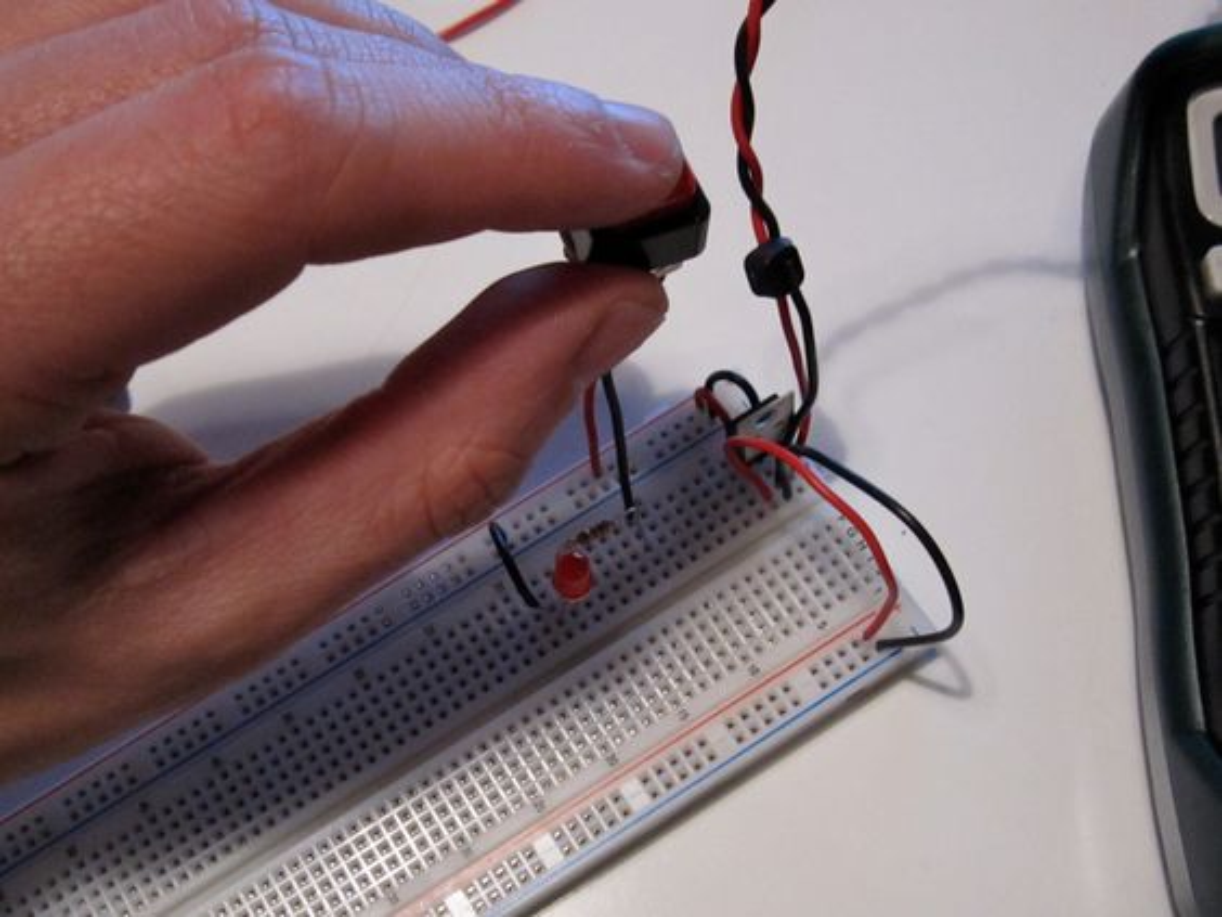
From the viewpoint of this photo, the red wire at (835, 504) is 30cm away.
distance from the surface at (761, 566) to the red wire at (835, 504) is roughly 2cm
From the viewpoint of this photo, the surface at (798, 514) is 31cm away.
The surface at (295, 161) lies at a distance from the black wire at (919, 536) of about 12cm.
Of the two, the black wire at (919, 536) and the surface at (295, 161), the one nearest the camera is the surface at (295, 161).
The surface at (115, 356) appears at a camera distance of 23cm.
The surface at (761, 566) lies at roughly 31cm from the camera.
